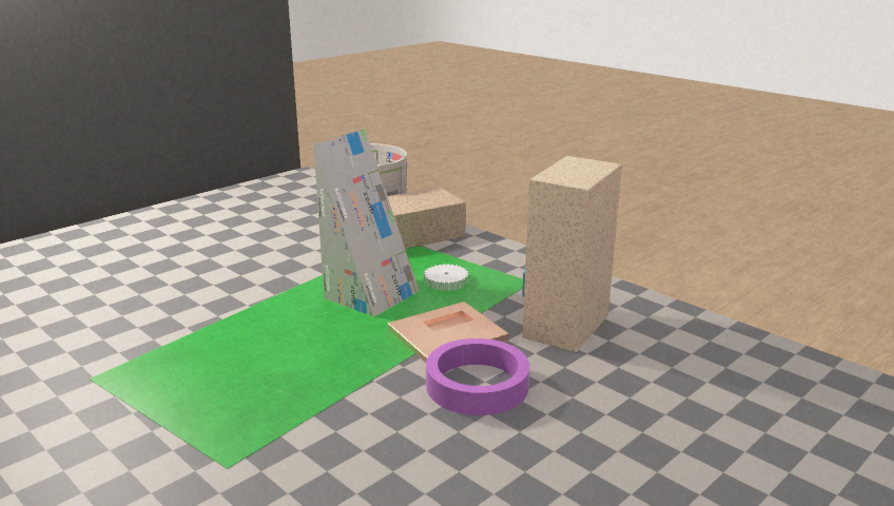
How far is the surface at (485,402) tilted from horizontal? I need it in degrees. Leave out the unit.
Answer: 90
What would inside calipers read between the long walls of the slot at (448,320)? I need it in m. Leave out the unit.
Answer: 0.026
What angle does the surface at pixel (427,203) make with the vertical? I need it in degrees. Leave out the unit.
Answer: 88
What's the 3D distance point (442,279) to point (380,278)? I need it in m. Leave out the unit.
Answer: 0.085
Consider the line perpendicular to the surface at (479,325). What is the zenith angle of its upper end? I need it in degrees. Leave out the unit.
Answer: 0
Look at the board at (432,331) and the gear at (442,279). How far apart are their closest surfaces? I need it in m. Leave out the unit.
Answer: 0.046
